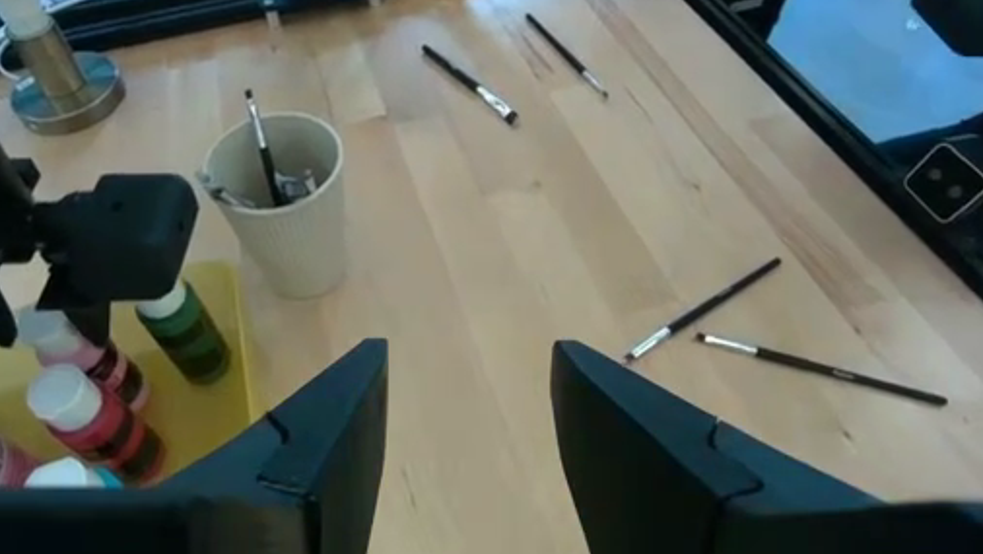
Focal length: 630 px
If the camera stays put, does the yellow tray at (199, 415) need to go right or left to end up horizontally centred?
[A] right
[B] left
-> A
Is the white cap at (65, 397) wider than 0.02 m across?
[A] No
[B] Yes
-> B
i want the white cap at (65, 397) where the yellow tray at (199, 415) is. how far left/right, up/down and forward/back in camera terms?
[A] left by 0.032 m, down by 0.032 m, forward by 0.095 m
[B] right by 0.032 m, up by 0.032 m, forward by 0.095 m
[C] left by 0.032 m, up by 0.032 m, forward by 0.095 m
[D] right by 0.032 m, down by 0.032 m, forward by 0.095 m
-> D
